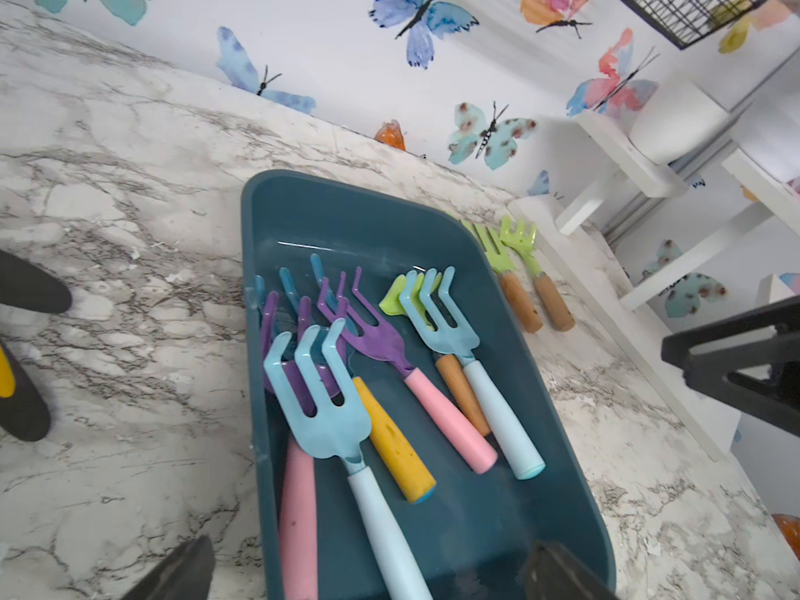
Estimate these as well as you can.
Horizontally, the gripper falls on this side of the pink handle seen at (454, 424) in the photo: left
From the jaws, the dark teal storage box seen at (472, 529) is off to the right as seen in the photo.
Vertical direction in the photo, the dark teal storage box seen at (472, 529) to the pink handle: up.
